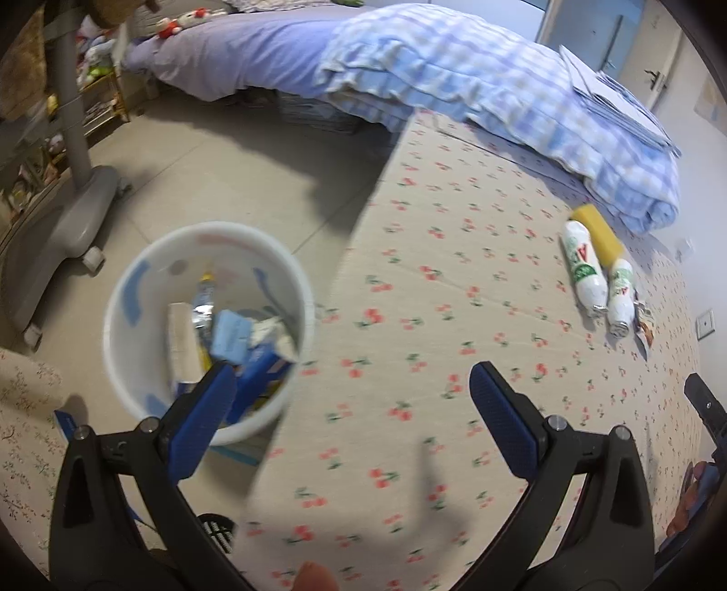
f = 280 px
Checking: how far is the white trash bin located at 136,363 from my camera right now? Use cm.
18.7 centimetres
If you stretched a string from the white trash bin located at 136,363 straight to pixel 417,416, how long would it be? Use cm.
23.7 centimetres
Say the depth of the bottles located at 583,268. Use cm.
21.8 centimetres
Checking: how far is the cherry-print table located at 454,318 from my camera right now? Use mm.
203 millimetres
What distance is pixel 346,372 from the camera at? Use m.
0.175 metres
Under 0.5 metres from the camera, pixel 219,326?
yes
